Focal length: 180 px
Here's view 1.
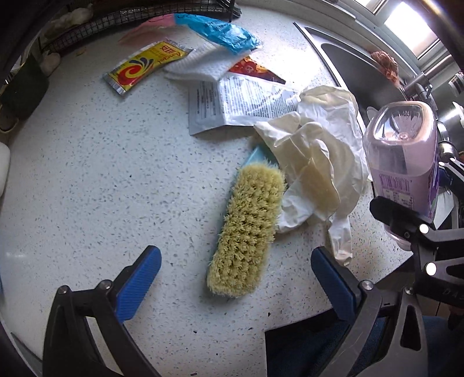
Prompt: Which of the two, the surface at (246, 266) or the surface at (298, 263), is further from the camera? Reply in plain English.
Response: The surface at (298, 263) is the more distant one.

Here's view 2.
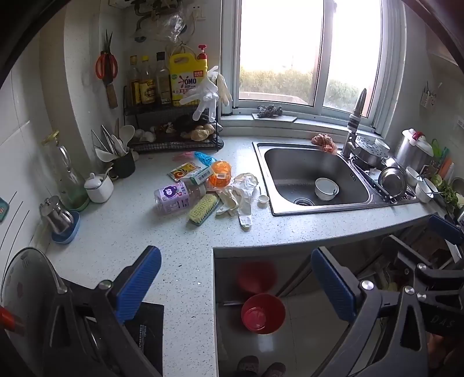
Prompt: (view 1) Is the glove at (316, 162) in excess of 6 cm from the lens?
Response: yes

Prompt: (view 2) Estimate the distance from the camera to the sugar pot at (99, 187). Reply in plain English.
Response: Maybe 40.4 cm.

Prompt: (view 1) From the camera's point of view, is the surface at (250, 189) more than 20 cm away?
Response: no

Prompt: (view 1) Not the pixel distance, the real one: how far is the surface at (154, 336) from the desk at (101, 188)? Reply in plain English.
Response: I'd say 12.8 cm.

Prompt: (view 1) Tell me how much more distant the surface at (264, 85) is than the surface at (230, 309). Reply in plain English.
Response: Approximately 3.0 cm.

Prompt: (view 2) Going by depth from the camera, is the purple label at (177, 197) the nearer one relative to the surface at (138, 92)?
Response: yes

